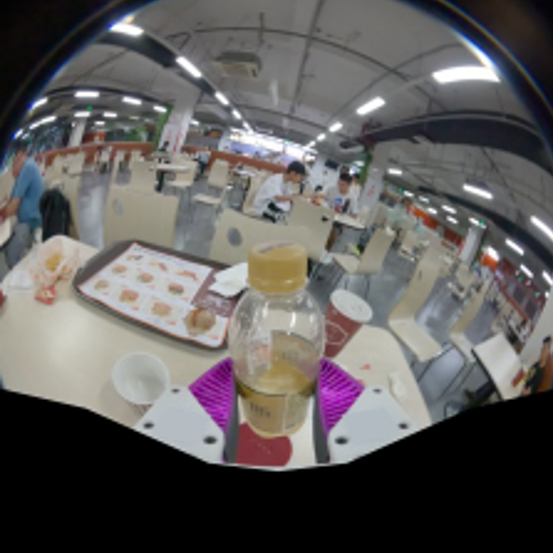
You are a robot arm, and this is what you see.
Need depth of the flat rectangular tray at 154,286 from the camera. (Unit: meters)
0.430m.
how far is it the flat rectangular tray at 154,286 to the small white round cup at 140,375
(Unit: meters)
0.238m.
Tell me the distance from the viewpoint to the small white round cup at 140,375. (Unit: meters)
0.239m.
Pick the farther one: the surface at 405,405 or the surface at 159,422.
The surface at 405,405.
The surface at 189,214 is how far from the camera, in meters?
3.295m.
